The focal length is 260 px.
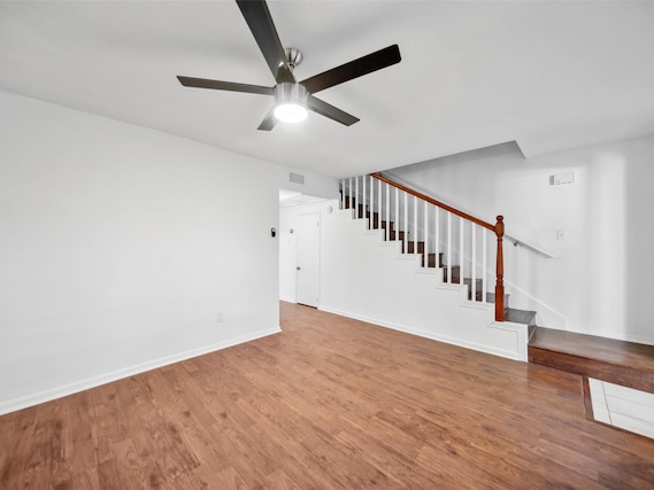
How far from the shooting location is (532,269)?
3859 mm

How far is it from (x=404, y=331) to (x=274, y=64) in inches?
151

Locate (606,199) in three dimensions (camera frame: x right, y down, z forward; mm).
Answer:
(3401, -564, 3420)

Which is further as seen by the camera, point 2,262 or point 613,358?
point 613,358

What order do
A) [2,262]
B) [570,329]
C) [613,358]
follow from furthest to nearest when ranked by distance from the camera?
[570,329] → [613,358] → [2,262]

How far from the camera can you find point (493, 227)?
341cm

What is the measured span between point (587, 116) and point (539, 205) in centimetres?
136

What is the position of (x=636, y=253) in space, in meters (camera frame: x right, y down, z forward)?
(3.60, 0.09, 3.29)

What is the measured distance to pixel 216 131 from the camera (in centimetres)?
283

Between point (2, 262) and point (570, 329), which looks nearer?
point (2, 262)

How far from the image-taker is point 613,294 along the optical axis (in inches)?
134

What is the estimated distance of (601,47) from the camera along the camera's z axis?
175 centimetres

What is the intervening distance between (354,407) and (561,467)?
50.9 inches

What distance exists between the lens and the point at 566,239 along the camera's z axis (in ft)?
11.9

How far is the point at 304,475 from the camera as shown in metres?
1.54

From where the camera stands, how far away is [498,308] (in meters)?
3.29

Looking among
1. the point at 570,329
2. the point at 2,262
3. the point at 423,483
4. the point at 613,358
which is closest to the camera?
the point at 423,483

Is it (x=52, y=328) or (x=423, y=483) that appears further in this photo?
(x=52, y=328)

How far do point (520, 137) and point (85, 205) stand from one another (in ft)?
15.3

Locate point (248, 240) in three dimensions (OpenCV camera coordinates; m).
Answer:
(-1.11, -0.07, 3.65)

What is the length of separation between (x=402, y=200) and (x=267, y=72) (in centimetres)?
365

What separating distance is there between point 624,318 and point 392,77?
3963 millimetres

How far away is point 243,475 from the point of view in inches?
60.0
